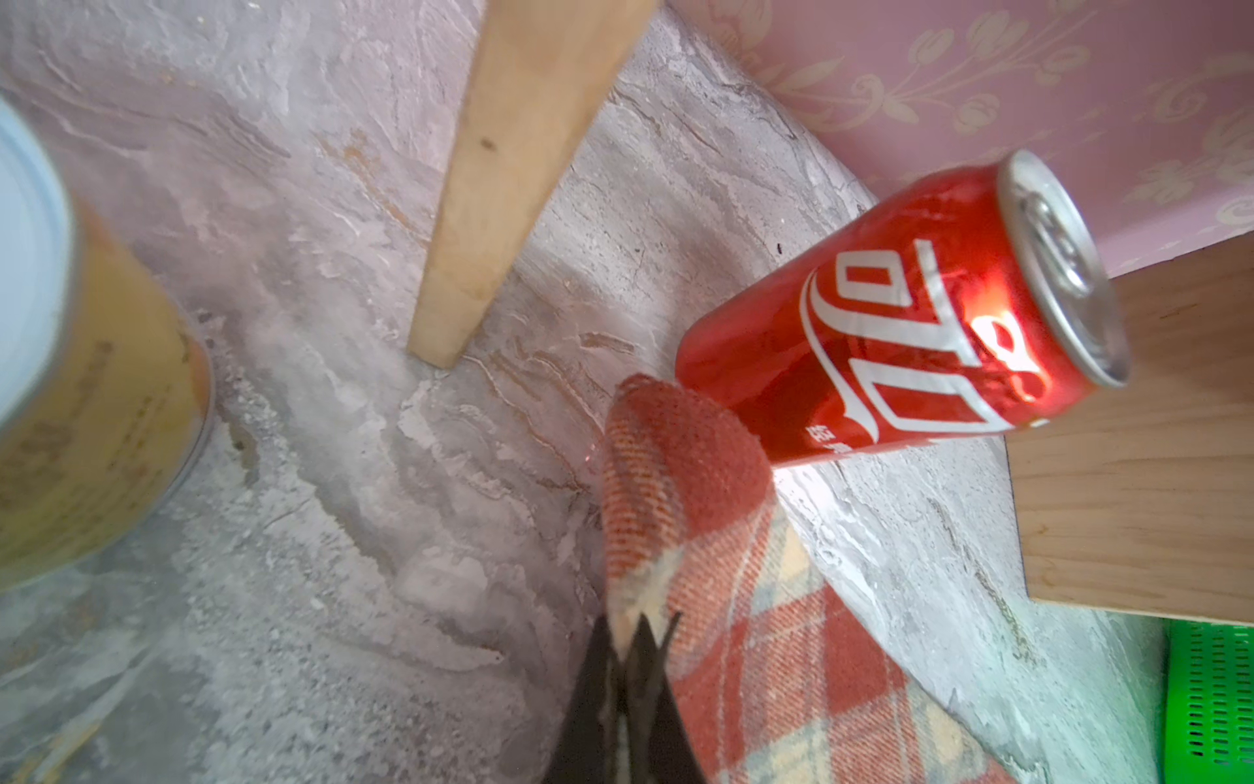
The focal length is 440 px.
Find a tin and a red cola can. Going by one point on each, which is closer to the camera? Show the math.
Tin: pixel (106, 379), depth ≈ 6.7 cm
Red cola can: pixel (942, 325), depth ≈ 9.6 cm
Comparison: 6.7 < 9.6
Closer to the camera: tin
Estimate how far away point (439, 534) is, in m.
0.128
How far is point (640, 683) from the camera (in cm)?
7.3
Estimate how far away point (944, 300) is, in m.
0.096
